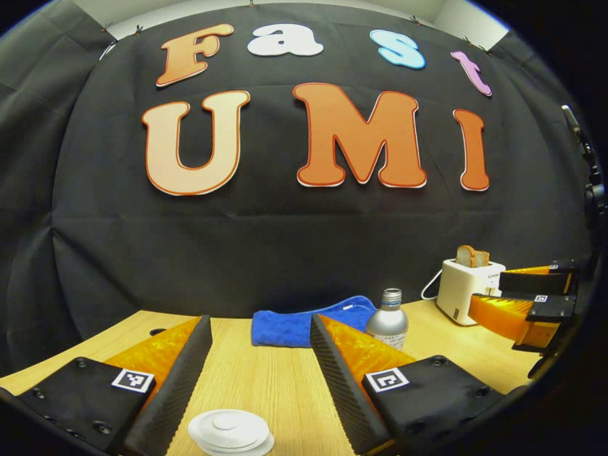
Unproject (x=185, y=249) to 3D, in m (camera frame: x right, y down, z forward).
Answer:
(-0.314, 0.069, 0.558)

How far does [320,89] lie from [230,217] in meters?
0.467

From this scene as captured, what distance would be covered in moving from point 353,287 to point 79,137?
1016 millimetres

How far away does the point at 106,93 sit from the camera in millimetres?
438

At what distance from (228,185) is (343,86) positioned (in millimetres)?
458

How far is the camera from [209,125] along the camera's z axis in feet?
1.744

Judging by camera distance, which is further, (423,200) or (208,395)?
(423,200)

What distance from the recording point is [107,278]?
504mm

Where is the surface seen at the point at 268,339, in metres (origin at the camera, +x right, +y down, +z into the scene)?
(-0.070, 0.294, 0.475)

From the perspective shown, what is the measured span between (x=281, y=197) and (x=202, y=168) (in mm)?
226

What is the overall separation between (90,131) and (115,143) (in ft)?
0.413

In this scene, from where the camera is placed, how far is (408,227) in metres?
0.625

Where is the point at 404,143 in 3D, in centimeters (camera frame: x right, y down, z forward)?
(29.2, -25.8, 56.5)

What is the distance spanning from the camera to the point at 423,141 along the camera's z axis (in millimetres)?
580

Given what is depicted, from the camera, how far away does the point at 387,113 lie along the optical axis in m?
0.549

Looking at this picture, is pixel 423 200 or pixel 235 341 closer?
pixel 235 341

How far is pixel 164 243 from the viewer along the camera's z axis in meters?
0.544

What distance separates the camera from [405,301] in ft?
2.199

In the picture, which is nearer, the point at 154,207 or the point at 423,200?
the point at 154,207

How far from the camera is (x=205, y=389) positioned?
278 mm

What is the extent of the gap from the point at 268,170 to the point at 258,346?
0.490m
